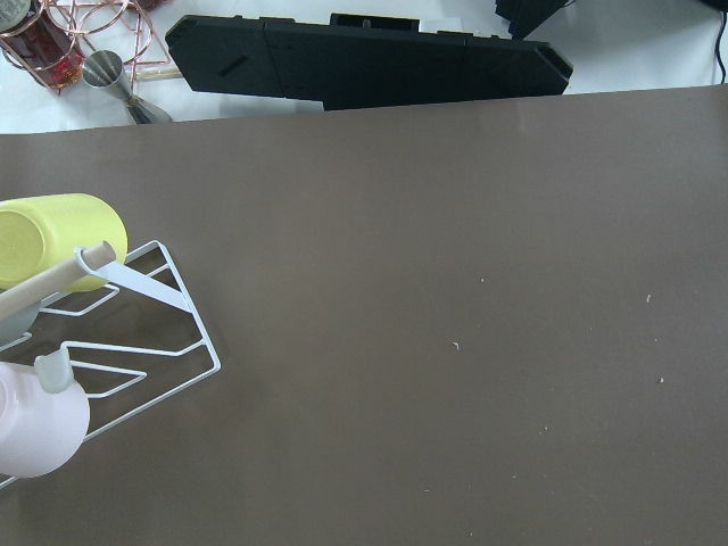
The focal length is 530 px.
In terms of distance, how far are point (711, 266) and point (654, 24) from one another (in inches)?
13.45

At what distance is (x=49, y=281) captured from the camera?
12.08 inches

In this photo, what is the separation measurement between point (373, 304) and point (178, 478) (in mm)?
223

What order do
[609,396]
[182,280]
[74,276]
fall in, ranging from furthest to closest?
[182,280] > [609,396] > [74,276]

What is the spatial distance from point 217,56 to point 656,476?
55.6 cm

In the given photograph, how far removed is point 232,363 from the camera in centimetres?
46.8

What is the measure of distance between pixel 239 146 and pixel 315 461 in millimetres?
299

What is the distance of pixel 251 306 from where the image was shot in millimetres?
477

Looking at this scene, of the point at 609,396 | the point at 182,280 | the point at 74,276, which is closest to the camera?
the point at 74,276

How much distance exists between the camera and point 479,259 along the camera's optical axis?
482 millimetres

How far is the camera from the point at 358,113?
51.3cm

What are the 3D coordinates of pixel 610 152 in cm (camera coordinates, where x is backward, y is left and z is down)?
(-50.0, -23.2, -11.6)

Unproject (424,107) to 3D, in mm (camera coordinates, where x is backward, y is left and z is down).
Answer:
(-513, -58, -164)

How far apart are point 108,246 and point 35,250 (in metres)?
0.052

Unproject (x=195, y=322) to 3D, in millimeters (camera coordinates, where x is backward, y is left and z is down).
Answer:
(-474, 152, 42)

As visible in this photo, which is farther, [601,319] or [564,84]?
[564,84]

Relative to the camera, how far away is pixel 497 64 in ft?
1.612

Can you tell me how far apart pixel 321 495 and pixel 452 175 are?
0.307 meters

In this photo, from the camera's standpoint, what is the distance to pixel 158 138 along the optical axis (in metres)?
0.512

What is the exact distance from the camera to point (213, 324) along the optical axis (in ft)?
1.557

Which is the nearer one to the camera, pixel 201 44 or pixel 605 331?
pixel 605 331

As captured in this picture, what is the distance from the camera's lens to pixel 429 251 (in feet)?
1.588

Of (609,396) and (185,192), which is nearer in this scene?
(609,396)
